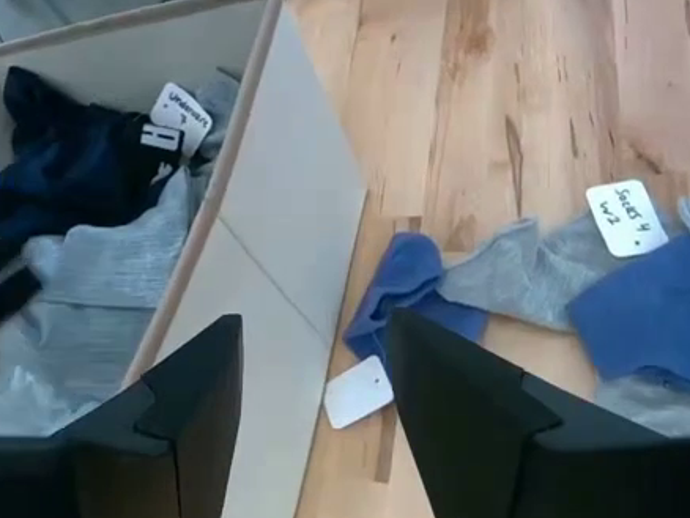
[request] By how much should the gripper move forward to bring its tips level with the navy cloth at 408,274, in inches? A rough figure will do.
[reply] Around 9 inches.
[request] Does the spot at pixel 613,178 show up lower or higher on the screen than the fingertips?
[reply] The spot at pixel 613,178 is higher in the shot.
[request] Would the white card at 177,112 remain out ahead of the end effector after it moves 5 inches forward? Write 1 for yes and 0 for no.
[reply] 1
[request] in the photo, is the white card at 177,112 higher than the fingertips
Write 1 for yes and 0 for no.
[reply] 1.
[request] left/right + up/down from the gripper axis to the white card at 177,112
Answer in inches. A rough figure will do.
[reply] 3 inches left and 1 inch up.
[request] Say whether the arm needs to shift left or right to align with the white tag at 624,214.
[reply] Right.
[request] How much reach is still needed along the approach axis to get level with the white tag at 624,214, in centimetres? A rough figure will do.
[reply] Around 22 centimetres.
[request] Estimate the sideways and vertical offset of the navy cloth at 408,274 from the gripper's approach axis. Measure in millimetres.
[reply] 85 millimetres right and 81 millimetres down.
